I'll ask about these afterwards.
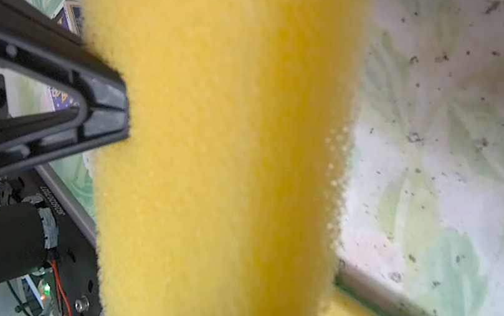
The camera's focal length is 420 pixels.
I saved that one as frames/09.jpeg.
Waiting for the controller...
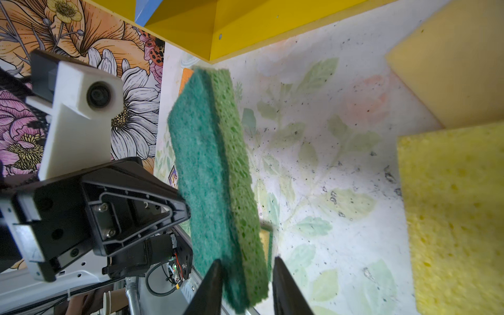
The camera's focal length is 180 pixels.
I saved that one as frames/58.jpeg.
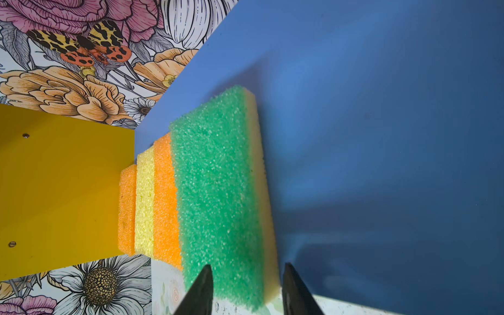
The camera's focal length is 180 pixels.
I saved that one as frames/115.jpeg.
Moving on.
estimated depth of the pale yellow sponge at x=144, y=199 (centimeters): 22.3
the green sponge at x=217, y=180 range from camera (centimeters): 11.6
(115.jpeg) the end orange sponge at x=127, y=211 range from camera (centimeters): 25.5
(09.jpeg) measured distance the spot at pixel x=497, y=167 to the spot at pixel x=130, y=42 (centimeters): 15.0
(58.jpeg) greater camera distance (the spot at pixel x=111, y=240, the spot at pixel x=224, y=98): spot at pixel x=111, y=240
